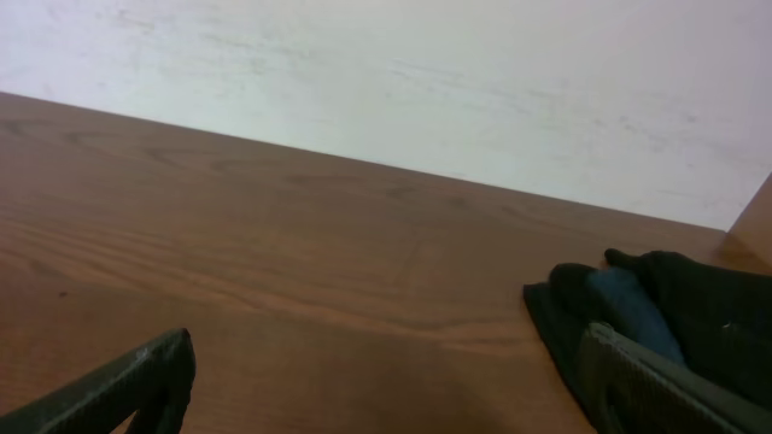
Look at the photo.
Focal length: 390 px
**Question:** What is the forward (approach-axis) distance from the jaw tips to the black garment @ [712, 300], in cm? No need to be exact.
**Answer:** About 23 centimeters along the axis.

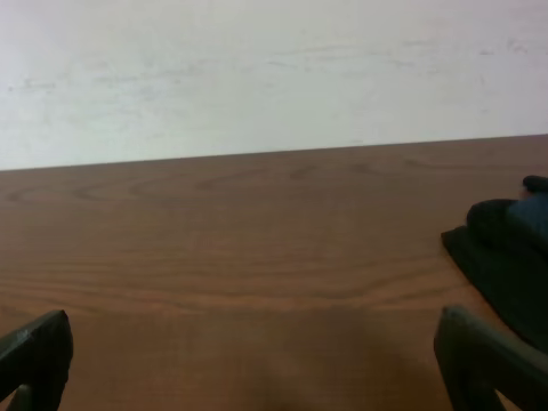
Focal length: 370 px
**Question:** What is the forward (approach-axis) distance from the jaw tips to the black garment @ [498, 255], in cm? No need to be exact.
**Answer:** About 21 centimeters along the axis.

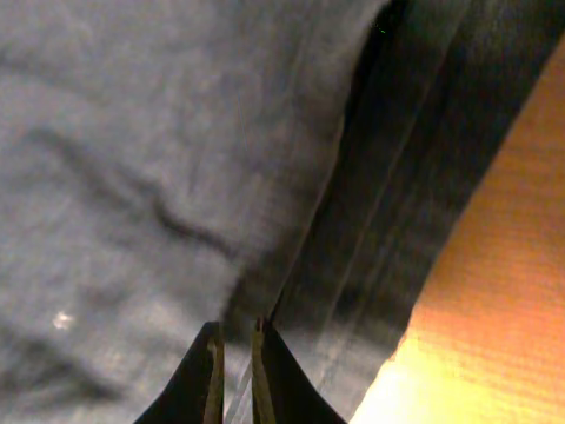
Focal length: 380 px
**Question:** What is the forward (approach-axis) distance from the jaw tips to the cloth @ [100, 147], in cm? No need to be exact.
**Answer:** About 4 centimeters along the axis.

